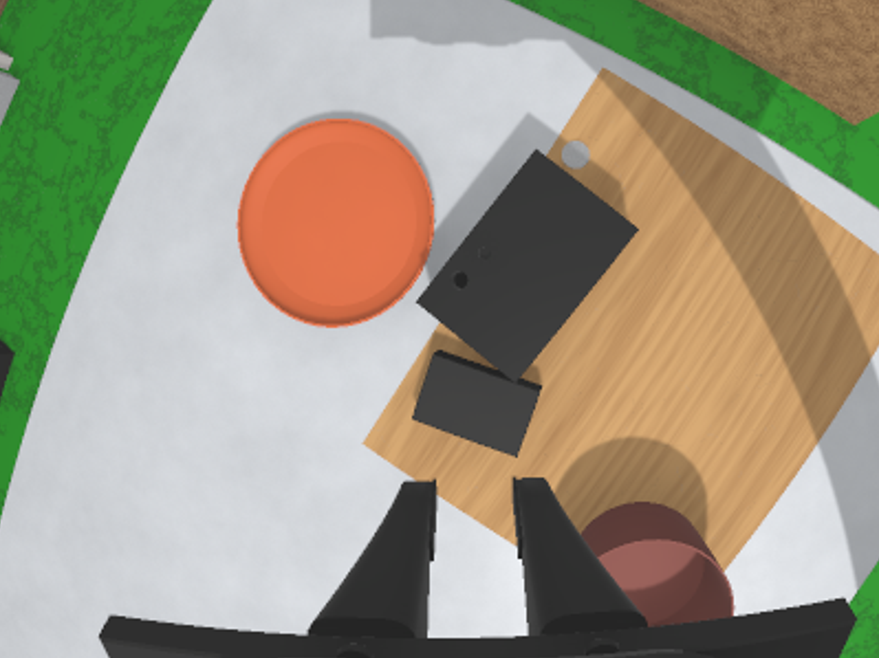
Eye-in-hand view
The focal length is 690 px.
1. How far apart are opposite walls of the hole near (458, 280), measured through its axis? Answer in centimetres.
1.1 centimetres.
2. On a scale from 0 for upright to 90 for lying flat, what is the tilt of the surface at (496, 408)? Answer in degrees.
90 deg.
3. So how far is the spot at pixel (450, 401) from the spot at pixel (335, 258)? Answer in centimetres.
13.0 centimetres.
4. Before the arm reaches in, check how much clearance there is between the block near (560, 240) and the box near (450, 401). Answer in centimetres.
0.6 centimetres.
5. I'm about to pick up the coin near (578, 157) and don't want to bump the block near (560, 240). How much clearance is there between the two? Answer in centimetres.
1.0 centimetres.
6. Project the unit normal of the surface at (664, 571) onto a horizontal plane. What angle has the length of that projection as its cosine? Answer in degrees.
90 deg.
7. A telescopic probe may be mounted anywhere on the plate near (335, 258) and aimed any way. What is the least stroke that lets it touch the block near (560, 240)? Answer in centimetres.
1.5 centimetres.
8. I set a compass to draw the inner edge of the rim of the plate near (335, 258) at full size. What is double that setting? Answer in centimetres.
14.4 centimetres.
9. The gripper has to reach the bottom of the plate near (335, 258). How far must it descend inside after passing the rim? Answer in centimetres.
1.1 centimetres.
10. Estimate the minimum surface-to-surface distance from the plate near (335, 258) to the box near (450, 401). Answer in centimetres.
4.2 centimetres.
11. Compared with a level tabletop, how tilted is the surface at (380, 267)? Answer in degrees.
0 deg.
